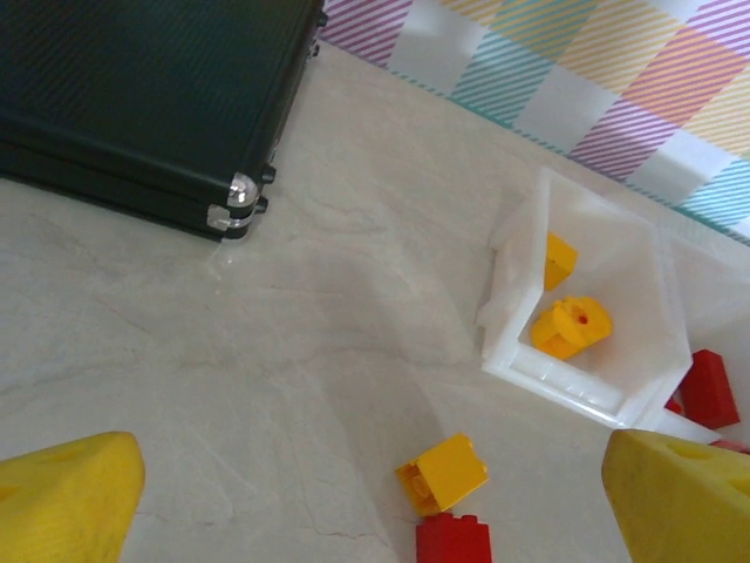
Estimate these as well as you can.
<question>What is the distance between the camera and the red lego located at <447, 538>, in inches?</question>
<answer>9.8 inches</answer>
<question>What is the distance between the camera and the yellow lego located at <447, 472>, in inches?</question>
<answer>10.5 inches</answer>
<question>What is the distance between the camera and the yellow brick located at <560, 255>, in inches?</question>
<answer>16.0 inches</answer>
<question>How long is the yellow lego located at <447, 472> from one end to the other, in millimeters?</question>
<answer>48 millimeters</answer>
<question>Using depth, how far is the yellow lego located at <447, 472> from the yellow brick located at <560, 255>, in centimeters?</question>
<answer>23.1 centimeters</answer>
